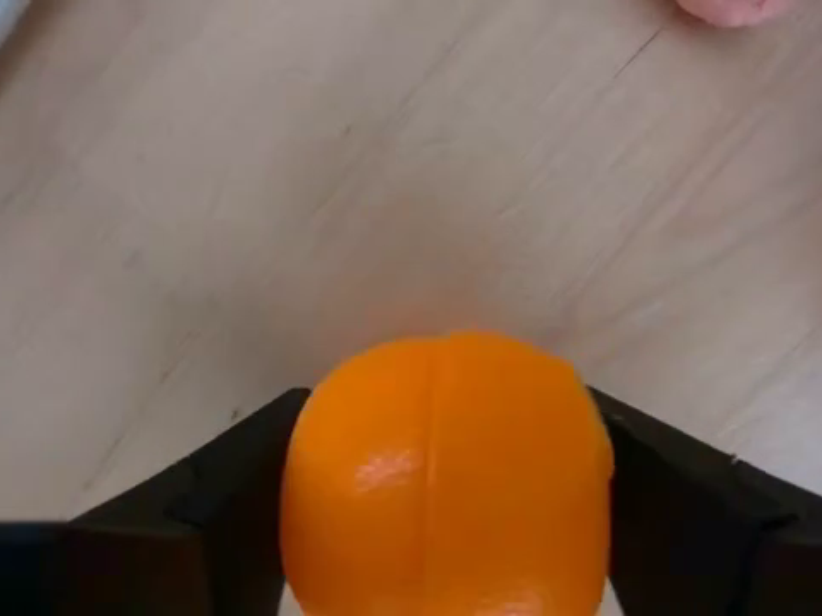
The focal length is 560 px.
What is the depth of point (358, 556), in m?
0.073
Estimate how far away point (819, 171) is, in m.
0.109
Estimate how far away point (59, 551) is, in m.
0.039
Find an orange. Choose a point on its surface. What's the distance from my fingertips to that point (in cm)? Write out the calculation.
Where the fingertips would meet: at (424, 411), depth ≈ 11.0 cm
Orange: at (449, 467), depth ≈ 7.1 cm
Forward = object depth - fingertip depth = 7.1 - 11.0 = -3.9 cm
Right of the fingertips ≈ 0.0 cm
Down from the fingertips ≈ 0.1 cm
Total distance = √(forward² + right² + down²) = √((-3.9)² + 0.0² + 0.1²) = 3.9 cm
